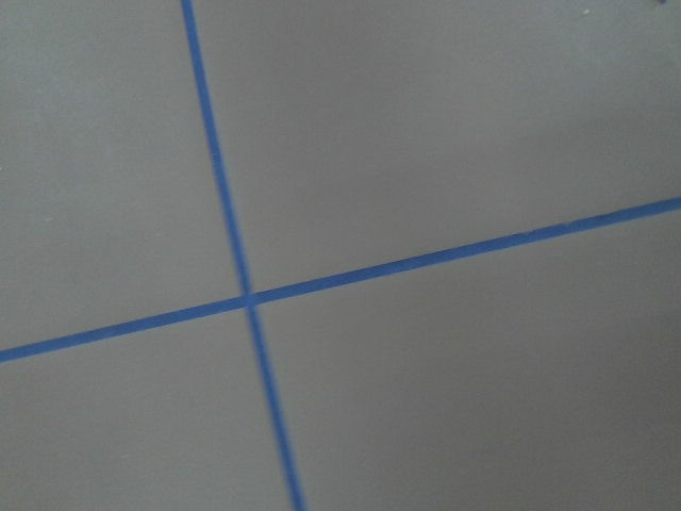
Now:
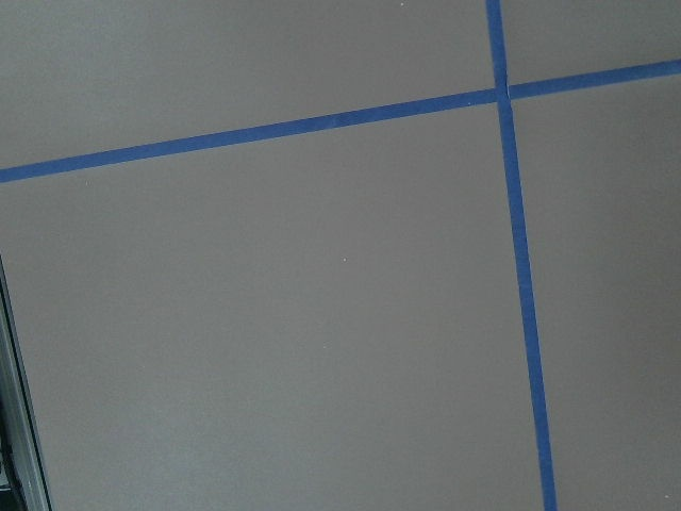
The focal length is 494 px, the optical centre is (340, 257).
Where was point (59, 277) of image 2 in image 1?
out of view
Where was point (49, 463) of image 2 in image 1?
out of view
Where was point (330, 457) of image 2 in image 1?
out of view
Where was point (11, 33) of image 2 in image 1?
out of view
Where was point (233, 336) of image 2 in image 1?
out of view
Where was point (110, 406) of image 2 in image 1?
out of view
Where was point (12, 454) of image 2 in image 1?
out of view
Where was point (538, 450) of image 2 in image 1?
out of view
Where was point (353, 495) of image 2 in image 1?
out of view
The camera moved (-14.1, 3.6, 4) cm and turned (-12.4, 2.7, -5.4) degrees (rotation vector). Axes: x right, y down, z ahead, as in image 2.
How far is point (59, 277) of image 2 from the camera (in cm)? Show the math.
In image 1: out of view, so can't triangulate
Depth by eye: about 39.6 cm
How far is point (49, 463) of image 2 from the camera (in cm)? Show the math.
In image 1: out of view, so can't triangulate
Depth by eye: about 41.3 cm
